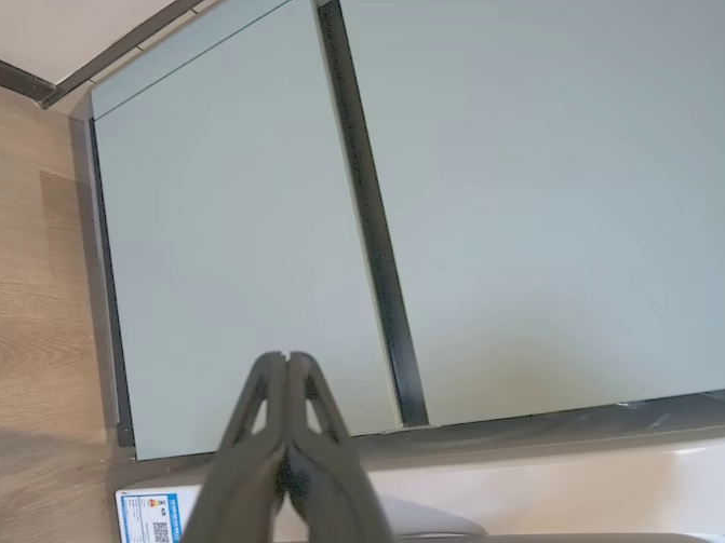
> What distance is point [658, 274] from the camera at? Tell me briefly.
Relative to the camera, point [658, 274] sits at a depth of 42.5 cm.
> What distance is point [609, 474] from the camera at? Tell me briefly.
Relative to the camera, point [609, 474] sits at a depth of 42.9 cm.
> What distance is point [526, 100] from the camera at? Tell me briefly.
Relative to the camera, point [526, 100] sits at a depth of 47.5 cm.
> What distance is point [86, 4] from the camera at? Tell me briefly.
Relative to the camera, point [86, 4] sits at a depth of 62.6 cm.
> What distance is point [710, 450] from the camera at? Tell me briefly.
Relative to the camera, point [710, 450] sits at a depth of 40.3 cm.
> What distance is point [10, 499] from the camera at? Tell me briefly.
Relative to the camera, point [10, 499] sits at a depth of 56.2 cm.
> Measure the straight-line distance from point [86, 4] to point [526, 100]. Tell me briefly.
Going straight from point [86, 4] to point [526, 100] covers 54.2 cm.
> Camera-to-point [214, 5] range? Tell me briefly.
The z-distance from the camera to point [214, 5] is 64.5 cm.
